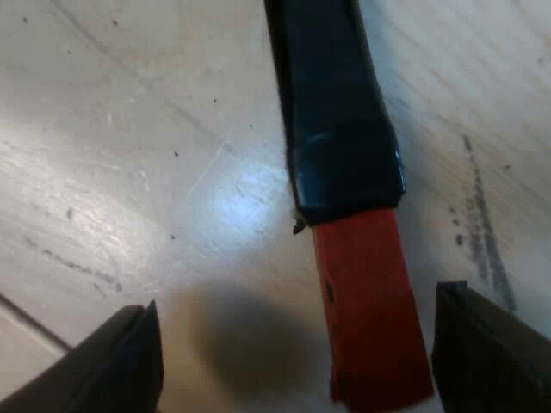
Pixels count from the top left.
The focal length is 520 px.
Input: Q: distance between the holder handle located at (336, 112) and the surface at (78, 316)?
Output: Around 9.2 cm, point to point.
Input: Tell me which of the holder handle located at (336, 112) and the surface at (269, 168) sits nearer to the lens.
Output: The closer one is the holder handle located at (336, 112).
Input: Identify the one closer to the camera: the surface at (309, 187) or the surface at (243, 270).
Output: The closer one is the surface at (309, 187).
